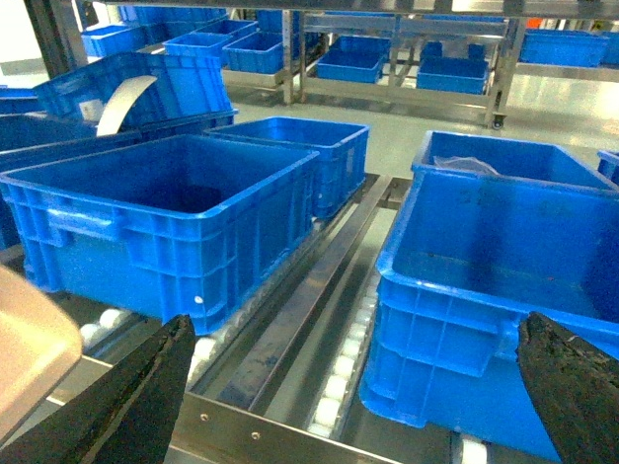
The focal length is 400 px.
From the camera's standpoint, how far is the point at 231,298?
53.6 centimetres

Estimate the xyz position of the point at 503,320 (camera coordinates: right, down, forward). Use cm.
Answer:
(16.0, 7.3, 31.8)

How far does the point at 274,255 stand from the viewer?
669 millimetres

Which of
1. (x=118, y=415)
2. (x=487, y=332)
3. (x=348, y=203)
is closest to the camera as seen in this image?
(x=118, y=415)

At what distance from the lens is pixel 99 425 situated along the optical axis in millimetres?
63

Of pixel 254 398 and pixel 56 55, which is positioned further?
pixel 56 55

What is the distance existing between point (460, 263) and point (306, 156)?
0.365 m

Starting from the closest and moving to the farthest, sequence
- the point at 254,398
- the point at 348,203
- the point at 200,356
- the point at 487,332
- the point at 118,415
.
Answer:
the point at 118,415
the point at 487,332
the point at 254,398
the point at 200,356
the point at 348,203

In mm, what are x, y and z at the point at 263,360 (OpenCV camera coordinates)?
(-52, 145, 441)

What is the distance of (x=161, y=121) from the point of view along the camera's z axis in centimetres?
95.1

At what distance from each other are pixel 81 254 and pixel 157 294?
0.389 feet

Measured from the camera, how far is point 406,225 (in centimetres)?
45.7

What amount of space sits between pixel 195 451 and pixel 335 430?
0.150 m

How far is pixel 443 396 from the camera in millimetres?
369

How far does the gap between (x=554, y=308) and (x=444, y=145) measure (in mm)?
574

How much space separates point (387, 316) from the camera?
0.357 m

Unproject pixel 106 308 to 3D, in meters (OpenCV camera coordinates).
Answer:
(-0.291, 0.110, 0.566)

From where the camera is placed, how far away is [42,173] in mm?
571

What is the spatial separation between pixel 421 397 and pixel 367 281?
1.115 feet

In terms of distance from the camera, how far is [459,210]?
70.8cm

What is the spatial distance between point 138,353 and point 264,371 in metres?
0.368

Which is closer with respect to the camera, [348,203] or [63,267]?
[63,267]

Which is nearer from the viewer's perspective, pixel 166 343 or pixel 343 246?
pixel 166 343
